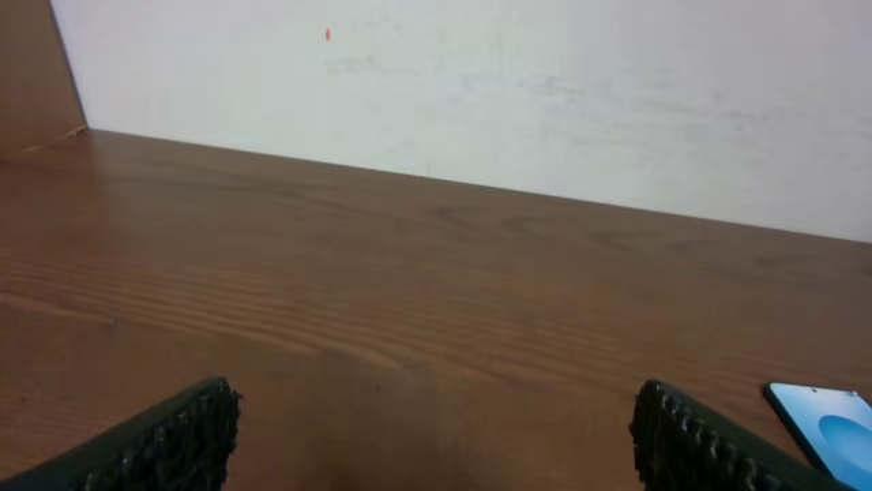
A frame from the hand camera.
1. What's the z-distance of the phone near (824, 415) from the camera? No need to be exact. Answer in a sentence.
Its depth is about 317 millimeters.
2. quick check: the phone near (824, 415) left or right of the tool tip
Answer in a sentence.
It's right for the phone near (824, 415).
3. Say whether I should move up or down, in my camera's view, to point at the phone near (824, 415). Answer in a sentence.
The answer is down.
